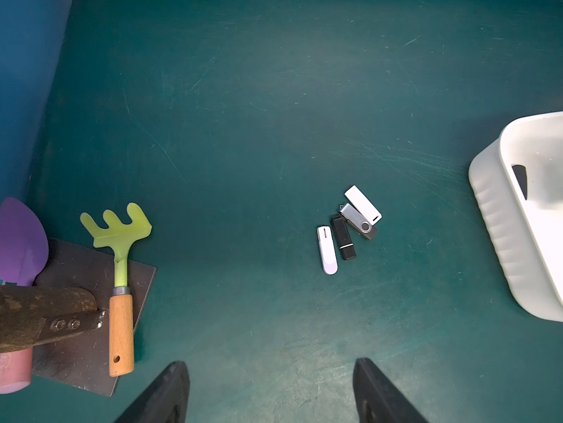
**is point x=166, y=362 more distant from the lens than point x=460, y=291**
no

**How far back from point x=71, y=322 is point x=179, y=348 along the optical axis?**
45 millimetres

**how far apart point x=460, y=291 and point x=179, y=348**
357 millimetres

**How far from the camera would you say point x=0, y=101 is?**
282 millimetres

**please estimate depth for point x=432, y=386**
279 millimetres

**For the log: distance between point x=432, y=386 and point x=0, y=101?**
614 millimetres

**Judge whether point x=298, y=154 lies more than 700 millimetres away from the camera.**
no

